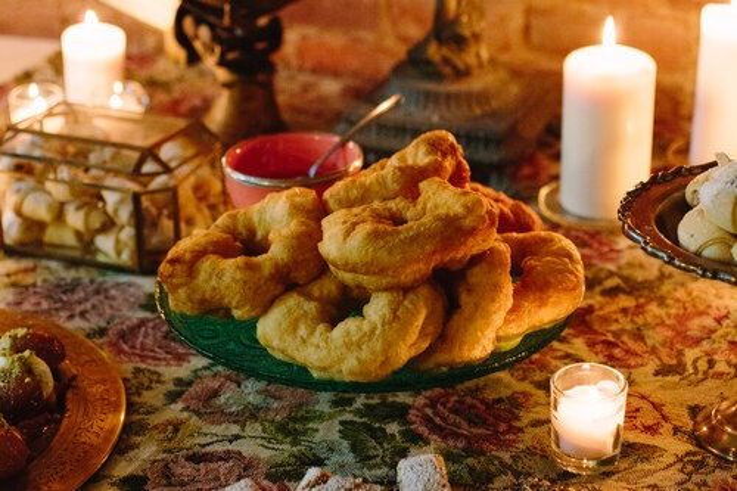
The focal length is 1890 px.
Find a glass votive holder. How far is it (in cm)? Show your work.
Position in the image: (587, 416)
Endpoints: (584, 474), (588, 363)
Size in pixels = √((588 - 584)² + (474 - 363)²) = 111 px
Real size ≈ 7.2 cm
Distance = focal length × real size / size in pixels = 1890 × 7.2 / 111 = 122.6 cm
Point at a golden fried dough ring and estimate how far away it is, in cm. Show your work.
Position in the image: (351, 338)
Endpoints: (257, 333), (442, 322)
Size in pixels = √((442 - 257)² + (333 - 322)²) = 185 px
Real size ≈ 11.9 cm
Distance = focal length × real size / size in pixels = 1890 × 11.9 / 185 = 121.6 cm
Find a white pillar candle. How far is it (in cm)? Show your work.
Position in the image: (605, 126)
Endpoints: (594, 217), (612, 19)
Size in pixels = √((612 - 594)² + (217 - 19)²) = 199 px
Real size ≈ 16.3 cm
Distance = focal length × real size / size in pixels = 1890 × 16.3 / 199 = 154.8 cm
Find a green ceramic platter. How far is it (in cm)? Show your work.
Position in the image: (271, 369)
Endpoints: (171, 328), (546, 345)
Size in pixels = √((546 - 171)² + (345 - 328)²) = 375 px
Real size ≈ 24.6 cm
Distance = focal length × real size / size in pixels = 1890 × 24.6 / 375 = 124.0 cm
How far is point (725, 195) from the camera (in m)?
1.20
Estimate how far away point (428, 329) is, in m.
1.22
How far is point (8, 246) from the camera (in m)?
1.53
